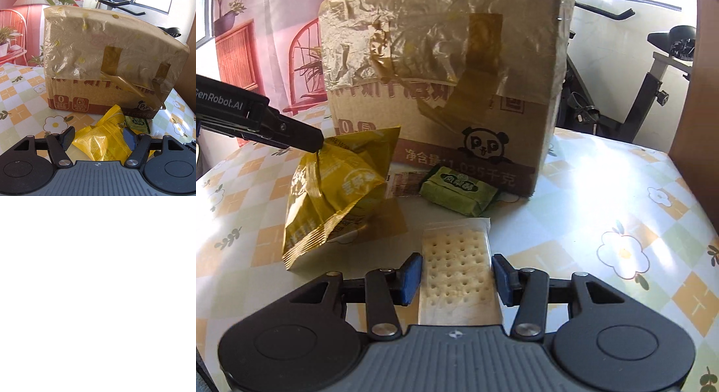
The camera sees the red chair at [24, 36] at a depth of 59.6cm.
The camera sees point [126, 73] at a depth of 20.7cm.
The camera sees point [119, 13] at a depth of 13.9cm.
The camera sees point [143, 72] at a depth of 20.7cm.
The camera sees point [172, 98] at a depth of 43.2cm.
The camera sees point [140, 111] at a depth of 28.0cm.
